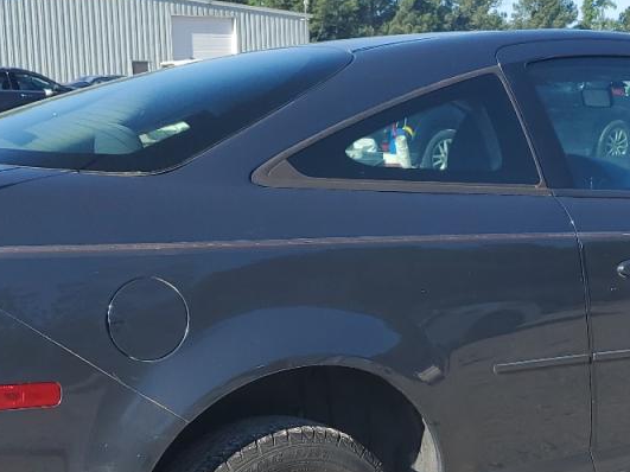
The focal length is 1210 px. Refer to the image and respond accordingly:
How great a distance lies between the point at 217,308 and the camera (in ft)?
8.78

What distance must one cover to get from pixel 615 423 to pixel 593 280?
0.43 m

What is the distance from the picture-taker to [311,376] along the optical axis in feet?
9.91

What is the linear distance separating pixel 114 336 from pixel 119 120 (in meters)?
0.88

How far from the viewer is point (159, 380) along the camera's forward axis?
2597 mm

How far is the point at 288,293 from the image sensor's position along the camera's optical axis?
278 cm

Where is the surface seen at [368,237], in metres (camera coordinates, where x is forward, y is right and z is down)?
(2.93, 0.13, 0.01)

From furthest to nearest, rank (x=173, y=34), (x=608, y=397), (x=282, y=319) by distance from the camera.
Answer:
(x=173, y=34), (x=608, y=397), (x=282, y=319)

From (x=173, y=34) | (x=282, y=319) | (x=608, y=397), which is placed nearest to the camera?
(x=282, y=319)

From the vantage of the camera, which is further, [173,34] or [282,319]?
[173,34]

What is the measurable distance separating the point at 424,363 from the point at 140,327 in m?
0.74

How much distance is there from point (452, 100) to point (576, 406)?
0.90m

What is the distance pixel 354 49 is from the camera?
3407mm

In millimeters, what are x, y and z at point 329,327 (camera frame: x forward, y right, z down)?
(2807, 34, 214)

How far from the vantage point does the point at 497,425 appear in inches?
122

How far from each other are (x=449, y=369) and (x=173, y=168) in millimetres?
830

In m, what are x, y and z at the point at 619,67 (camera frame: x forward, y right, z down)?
(3.75, 0.94, -0.52)

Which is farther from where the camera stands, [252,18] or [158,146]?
[252,18]

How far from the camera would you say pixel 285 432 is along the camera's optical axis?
9.09 feet

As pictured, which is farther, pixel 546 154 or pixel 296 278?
pixel 546 154

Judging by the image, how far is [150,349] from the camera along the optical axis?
2599 millimetres

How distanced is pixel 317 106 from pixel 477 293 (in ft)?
2.03

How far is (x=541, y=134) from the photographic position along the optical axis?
3.41 m
